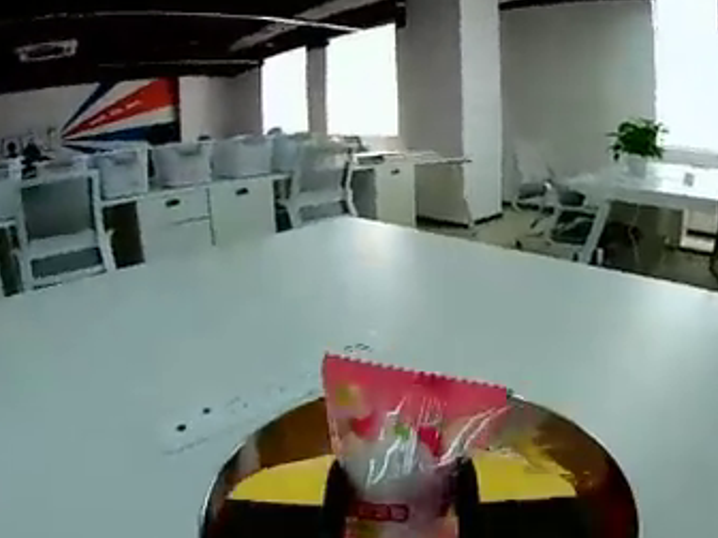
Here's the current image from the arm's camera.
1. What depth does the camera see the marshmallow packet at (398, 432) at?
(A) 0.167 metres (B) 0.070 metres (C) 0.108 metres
(C) 0.108 metres
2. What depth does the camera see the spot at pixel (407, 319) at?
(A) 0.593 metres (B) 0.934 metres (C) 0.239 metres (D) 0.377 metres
(A) 0.593 metres
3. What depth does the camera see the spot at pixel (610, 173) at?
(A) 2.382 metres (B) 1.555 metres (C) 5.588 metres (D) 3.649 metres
(A) 2.382 metres
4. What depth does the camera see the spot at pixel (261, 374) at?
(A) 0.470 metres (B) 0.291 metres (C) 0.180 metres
(A) 0.470 metres
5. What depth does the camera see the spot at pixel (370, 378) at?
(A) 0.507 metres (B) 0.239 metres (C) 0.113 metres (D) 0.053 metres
(C) 0.113 metres
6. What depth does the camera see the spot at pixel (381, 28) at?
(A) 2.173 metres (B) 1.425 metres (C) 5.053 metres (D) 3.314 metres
(C) 5.053 metres
